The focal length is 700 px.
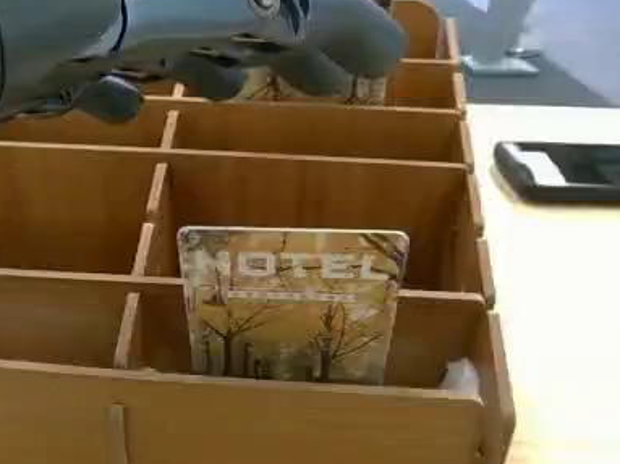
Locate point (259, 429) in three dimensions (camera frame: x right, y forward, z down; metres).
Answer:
(-0.014, 0.183, 0.053)

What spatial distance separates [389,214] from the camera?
233mm

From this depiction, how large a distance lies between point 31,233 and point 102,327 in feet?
0.197

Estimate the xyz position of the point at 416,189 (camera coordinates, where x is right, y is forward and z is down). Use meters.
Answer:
(0.033, 0.230, -0.013)

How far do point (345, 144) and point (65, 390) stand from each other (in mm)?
125

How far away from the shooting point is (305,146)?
9.65 inches

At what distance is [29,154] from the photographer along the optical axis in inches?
8.89

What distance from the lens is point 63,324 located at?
0.200 m

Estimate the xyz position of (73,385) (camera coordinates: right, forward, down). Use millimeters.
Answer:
(-63, 177, 41)

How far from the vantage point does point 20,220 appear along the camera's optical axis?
0.236 meters

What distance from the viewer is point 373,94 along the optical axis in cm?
24.4

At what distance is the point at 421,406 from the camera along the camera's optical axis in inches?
7.05

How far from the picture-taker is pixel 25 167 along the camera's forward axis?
0.228 metres

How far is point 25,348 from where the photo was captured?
0.204 m
